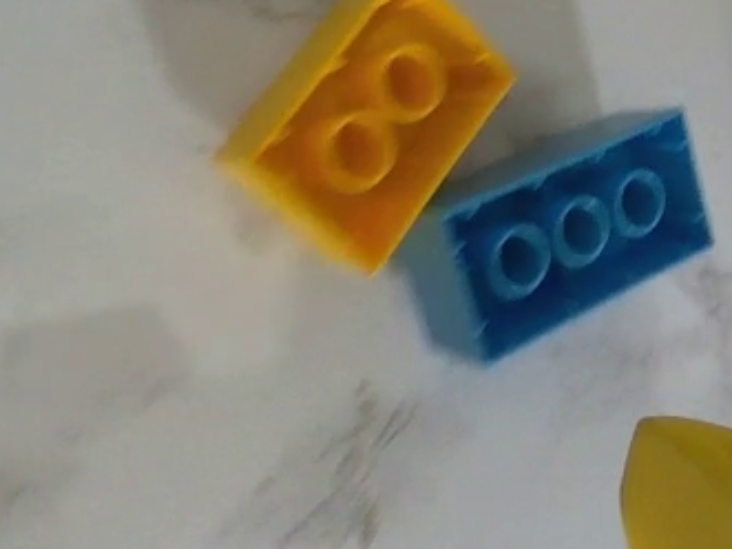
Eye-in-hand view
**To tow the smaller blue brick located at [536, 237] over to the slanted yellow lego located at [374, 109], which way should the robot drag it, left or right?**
left

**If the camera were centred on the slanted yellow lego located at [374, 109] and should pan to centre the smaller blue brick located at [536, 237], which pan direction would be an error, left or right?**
left

